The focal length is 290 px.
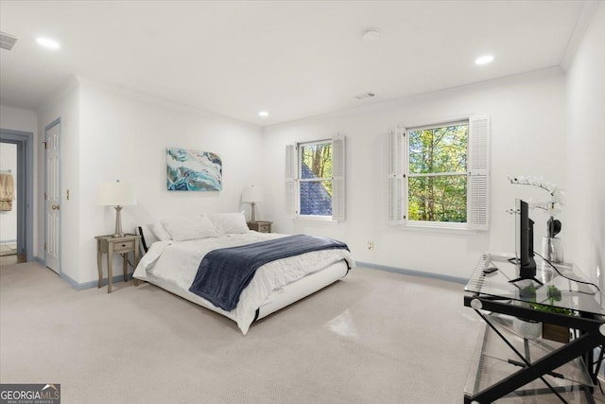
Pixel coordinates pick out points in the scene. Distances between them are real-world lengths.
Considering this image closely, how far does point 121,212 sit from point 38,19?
7.51ft

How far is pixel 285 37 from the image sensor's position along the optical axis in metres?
2.70

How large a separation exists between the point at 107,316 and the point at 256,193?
3.08 meters

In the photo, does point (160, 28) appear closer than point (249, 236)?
Yes

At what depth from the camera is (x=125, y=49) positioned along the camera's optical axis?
2.93 m

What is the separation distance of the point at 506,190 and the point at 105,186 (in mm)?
4881

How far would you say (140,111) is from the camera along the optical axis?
13.6ft

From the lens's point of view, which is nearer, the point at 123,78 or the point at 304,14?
the point at 304,14

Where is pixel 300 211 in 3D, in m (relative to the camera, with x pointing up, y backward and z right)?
(-0.18, -5.68, -0.05)

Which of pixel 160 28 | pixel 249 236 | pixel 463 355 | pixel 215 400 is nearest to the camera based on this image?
pixel 215 400

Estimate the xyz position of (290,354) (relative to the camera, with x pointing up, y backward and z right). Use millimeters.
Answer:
(-1141, -2195, -89)

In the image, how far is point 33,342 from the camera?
7.63 feet

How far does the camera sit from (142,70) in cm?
340

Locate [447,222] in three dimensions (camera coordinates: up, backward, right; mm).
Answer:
(-294, -4137, 2050)

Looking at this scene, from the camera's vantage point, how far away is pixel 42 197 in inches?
189

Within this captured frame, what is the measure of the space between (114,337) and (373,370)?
2.09m

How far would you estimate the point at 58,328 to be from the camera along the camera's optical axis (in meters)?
2.56

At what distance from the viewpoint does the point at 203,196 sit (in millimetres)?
4973

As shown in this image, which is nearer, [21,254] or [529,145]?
[529,145]

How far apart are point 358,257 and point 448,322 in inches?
85.7

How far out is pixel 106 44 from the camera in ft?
9.30

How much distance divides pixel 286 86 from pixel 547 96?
10.1ft

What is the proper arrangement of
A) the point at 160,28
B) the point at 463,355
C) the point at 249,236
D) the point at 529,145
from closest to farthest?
the point at 463,355 < the point at 160,28 < the point at 529,145 < the point at 249,236
